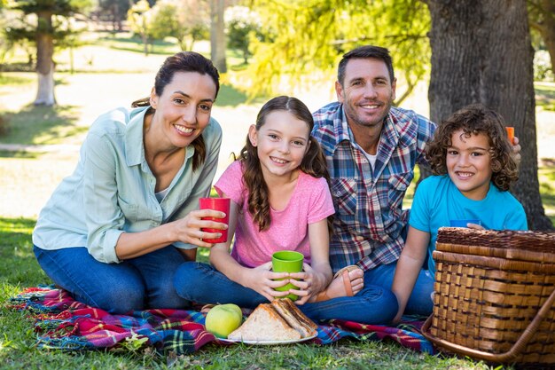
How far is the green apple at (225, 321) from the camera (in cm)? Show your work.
Edge pixels: (204, 321), (242, 321)
Real size ≈ 19.7 cm
Size in pixels = 242 - 204 = 38 px
Focal length ≈ 640 px
Depth = focal length * real size / size in pixels = 640 * 19.7 / 38 = 331.8 cm
